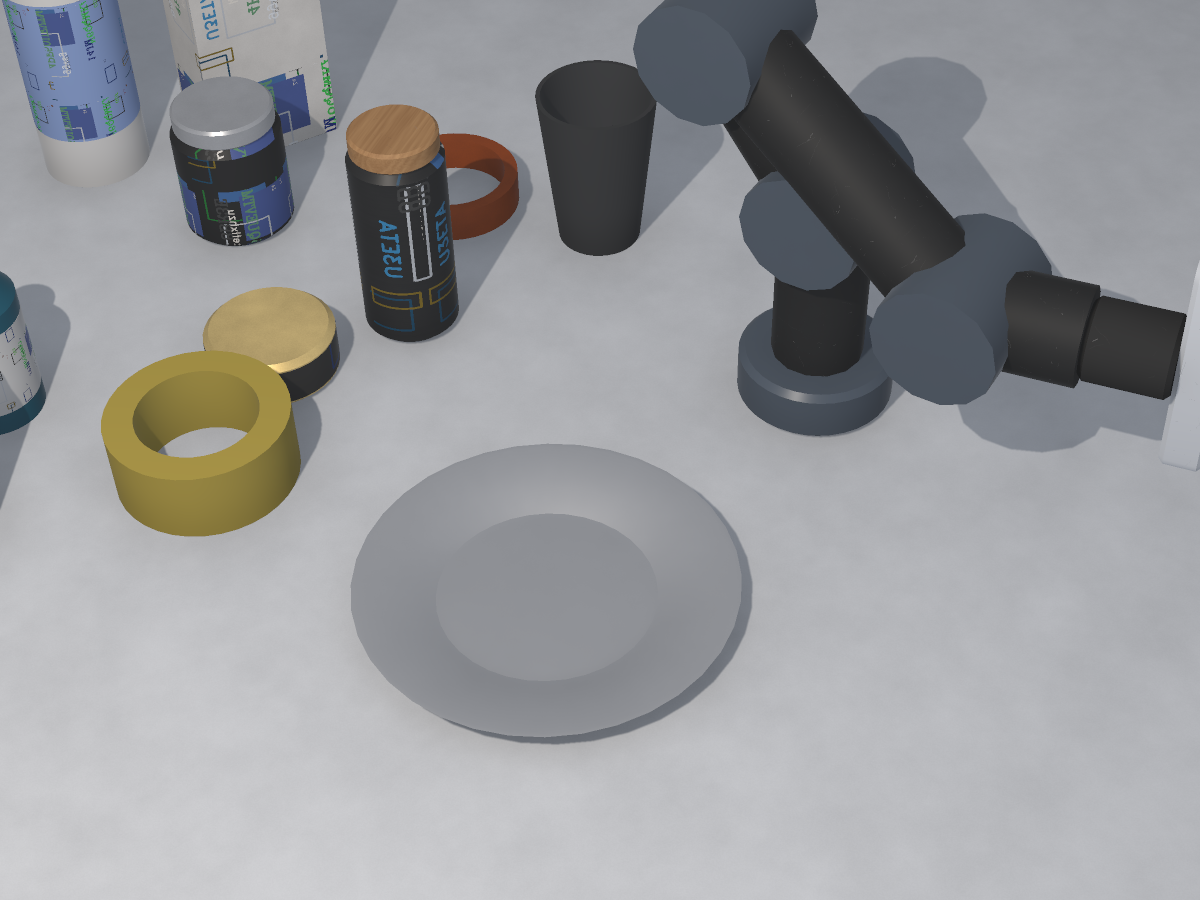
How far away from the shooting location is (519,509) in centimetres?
117.8

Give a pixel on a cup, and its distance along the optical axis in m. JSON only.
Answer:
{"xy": [597, 156], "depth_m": 1.287}

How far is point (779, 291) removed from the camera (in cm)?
118.9

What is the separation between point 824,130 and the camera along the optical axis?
1081 mm

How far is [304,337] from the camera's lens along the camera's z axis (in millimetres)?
1249

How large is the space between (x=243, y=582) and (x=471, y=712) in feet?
0.58

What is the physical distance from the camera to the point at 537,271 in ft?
4.42

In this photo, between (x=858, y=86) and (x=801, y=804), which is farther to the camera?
(x=858, y=86)

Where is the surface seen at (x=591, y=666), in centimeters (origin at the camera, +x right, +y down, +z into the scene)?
(-0.5, 12.0, 109.2)

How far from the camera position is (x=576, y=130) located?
127.2 cm

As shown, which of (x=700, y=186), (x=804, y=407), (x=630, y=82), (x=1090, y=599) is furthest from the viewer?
(x=700, y=186)

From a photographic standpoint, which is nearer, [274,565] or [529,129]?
[274,565]

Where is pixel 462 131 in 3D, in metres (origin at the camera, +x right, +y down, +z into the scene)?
(-0.103, -0.238, 1.466)

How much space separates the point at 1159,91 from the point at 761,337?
1.482 feet

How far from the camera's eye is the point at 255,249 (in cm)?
137.0

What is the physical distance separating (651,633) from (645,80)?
0.31m

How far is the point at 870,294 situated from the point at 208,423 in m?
0.45

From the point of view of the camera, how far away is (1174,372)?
1.04m
